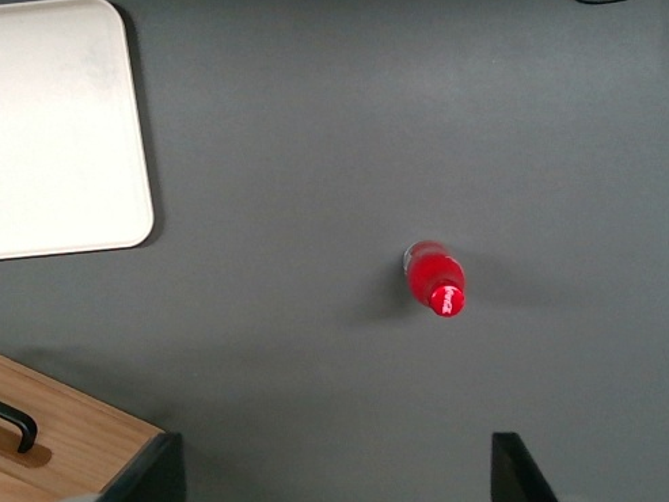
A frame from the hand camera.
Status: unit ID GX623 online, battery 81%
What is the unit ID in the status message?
The unit ID is GX623.

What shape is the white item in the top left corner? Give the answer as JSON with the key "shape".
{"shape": "rectangle with rounded corners"}

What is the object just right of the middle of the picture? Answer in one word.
Bottle

the depth at pixel (x=190, y=6)? Measure in mm. No need to be exact. Reply in plain English.
I'd estimate 568 mm.

How far from the camera would you say the red bottle @ (x=436, y=281) is? Measure in mm. No need to be exact. Reply in plain English.
Depth: 449 mm.

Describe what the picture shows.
A small red bottle stands on a plain grey surface, with a white tray at the upper left, a wooden piece with a black handle at the lower left, and dark gripper fingers at the bottom edge.

